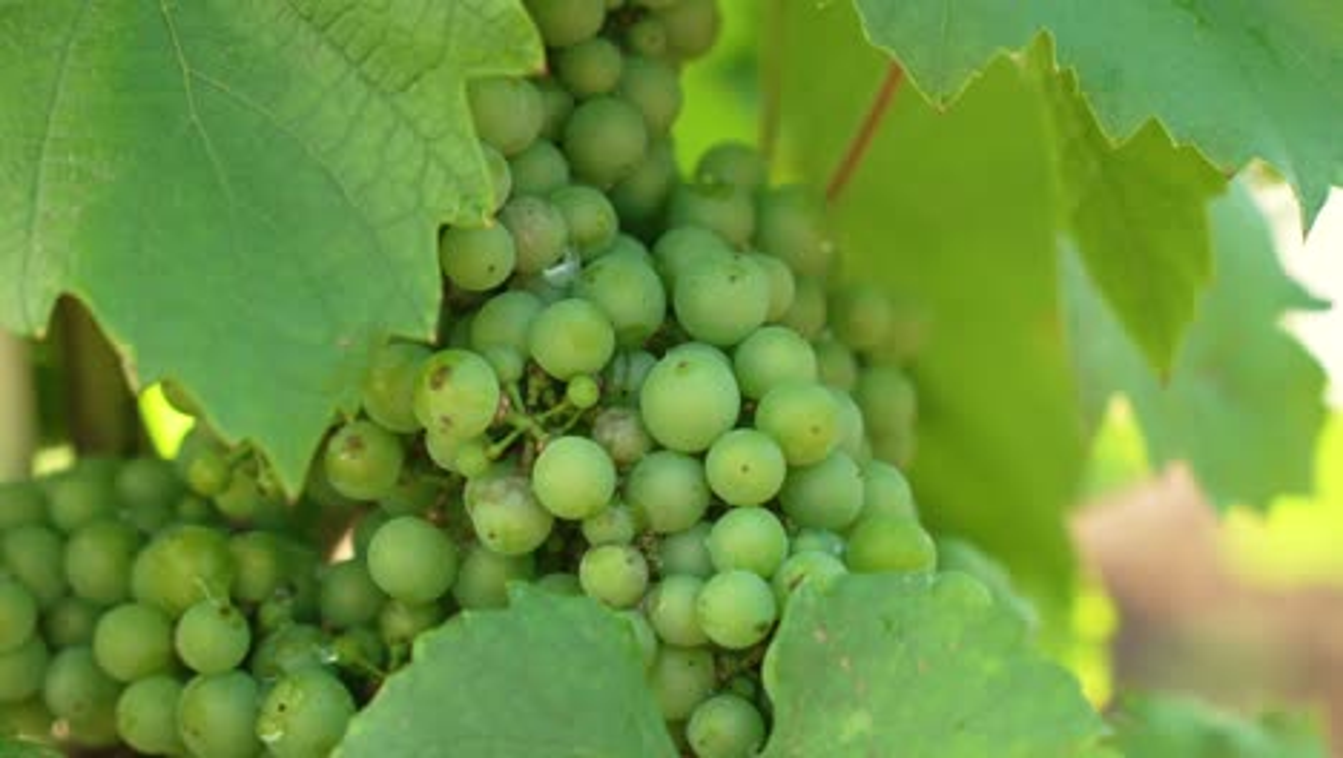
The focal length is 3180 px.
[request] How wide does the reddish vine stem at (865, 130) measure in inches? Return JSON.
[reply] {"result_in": 0.1}
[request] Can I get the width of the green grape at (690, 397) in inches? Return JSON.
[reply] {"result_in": 0.5}
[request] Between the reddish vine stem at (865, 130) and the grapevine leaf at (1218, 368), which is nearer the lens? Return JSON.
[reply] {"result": "reddish vine stem"}
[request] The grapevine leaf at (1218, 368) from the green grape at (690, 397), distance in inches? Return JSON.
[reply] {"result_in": 9.4}
